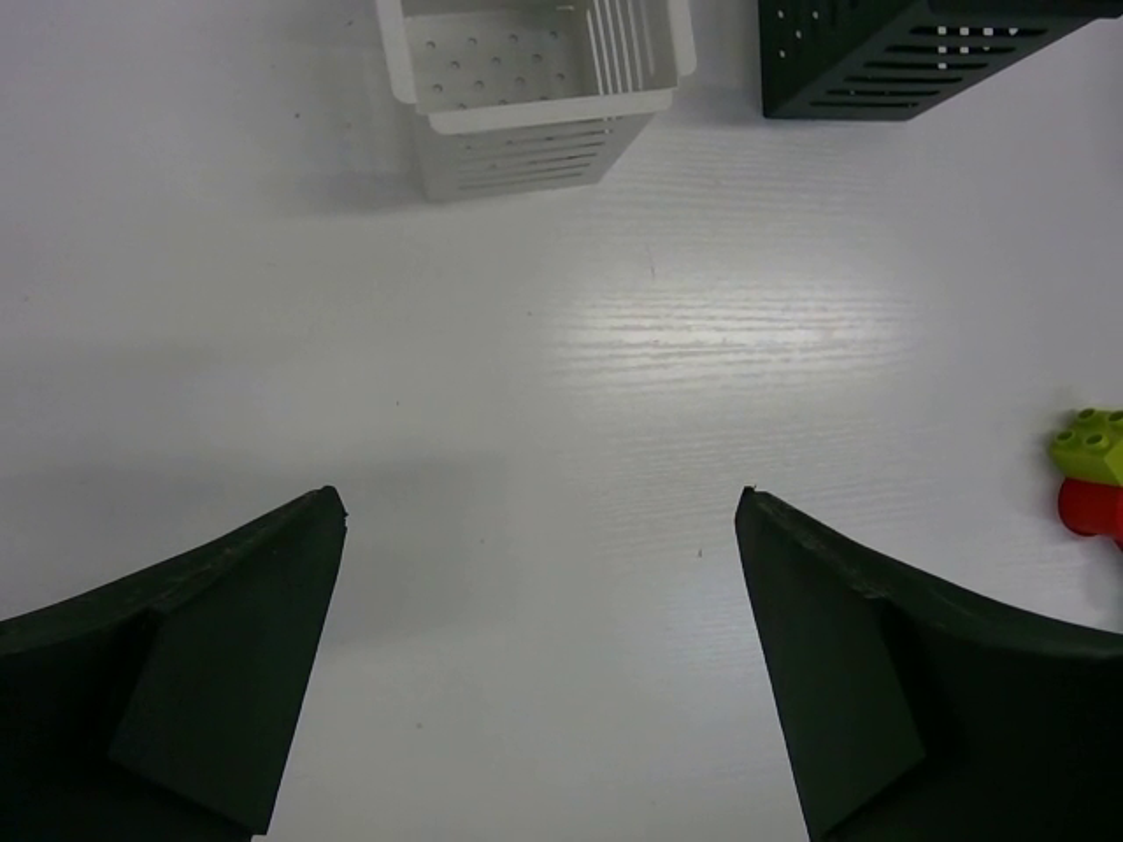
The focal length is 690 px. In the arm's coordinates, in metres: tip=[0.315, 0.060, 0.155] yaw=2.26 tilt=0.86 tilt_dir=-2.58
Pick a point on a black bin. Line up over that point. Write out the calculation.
Black bin: at (839, 60)
Where the gripper would land: (501, 457)
Offset right in the image ≈ 0.120 m
Offset up in the image ≈ 0.146 m
Image right, in the arm's axes = (cos(yaw), sin(yaw)) = (cos(2.26), sin(2.26)) = (-0.636, 0.772)
Image up, in the arm's axes = (-sin(yaw), cos(yaw)) = (-0.772, -0.636)
Move = offset right × image right + offset up × image up = 0.120 × (-0.636, 0.772) + 0.146 × (-0.772, -0.636) = (-0.189, 0.000) m
New position = tip + move = (0.315, 0.060) + (-0.189, 0.000) = (0.126, 0.060) m
Distance to move = √((-0.189)² + 0.000²) = 0.189 m
Lined up already (within 0.02 m)? 0.189 ≥ 0.02, so no
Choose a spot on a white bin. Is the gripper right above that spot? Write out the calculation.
White bin: at (544, 114)
Where the gripper would land: (501, 457)
Offset right in the image ≈ 0.007 m
Offset up in the image ≈ 0.102 m
Image right, in the arm's axes = (cos(yaw), sin(yaw)) = (cos(2.26), sin(2.26)) = (-0.636, 0.772)
Image up, in the arm's axes = (-sin(yaw), cos(yaw)) = (-0.772, -0.636)
Move = offset right × image right + offset up × image up = 0.007 × (-0.636, 0.772) + 0.102 × (-0.772, -0.636) = (-0.083, -0.059) m
New position = tip + move = (0.315, 0.060) + (-0.083, -0.059) = (0.232, 0.001) m
Distance to move = √((-0.083)² + (-0.059)²) = 0.102 m
Lined up (within 0.02 m)? 0.102 ≥ 0.02, so no
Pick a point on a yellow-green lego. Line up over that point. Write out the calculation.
Yellow-green lego: at (1085, 451)
Where the gripper would land: (501, 457)
Offset right in the image ≈ 0.278 m
Offset up in the image ≈ -0.002 m
Image right, in the arm's axes = (cos(yaw), sin(yaw)) = (cos(2.26), sin(2.26)) = (-0.636, 0.772)
Image up, in the arm's axes = (-sin(yaw), cos(yaw)) = (-0.772, -0.636)
Move = offset right × image right + offset up × image up = 0.278 × (-0.636, 0.772) + (-0.002) × (-0.772, -0.636) = (-0.175, 0.216) m
New position = tip + move = (0.315, 0.060) + (-0.175, 0.216) = (0.140, 0.276) m
Distance to move = √((-0.175)² + 0.216²) = 0.278 m
Lined up already (within 0.02 m)? 0.278 ≥ 0.02, so no
